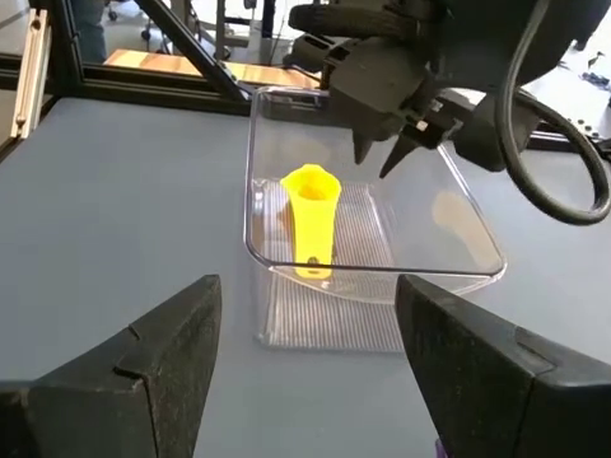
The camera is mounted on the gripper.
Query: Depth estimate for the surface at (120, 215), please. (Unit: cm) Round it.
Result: 37 cm or so.
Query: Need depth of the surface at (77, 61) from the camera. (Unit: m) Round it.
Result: About 0.51 m.
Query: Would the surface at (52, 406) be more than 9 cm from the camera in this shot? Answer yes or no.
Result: No.
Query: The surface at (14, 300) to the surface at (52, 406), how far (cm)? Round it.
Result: That's roughly 31 cm.
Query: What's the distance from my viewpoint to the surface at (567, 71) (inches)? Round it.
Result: I'd estimate 139 in.
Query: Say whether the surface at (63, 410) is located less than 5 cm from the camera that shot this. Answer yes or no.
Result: Yes.
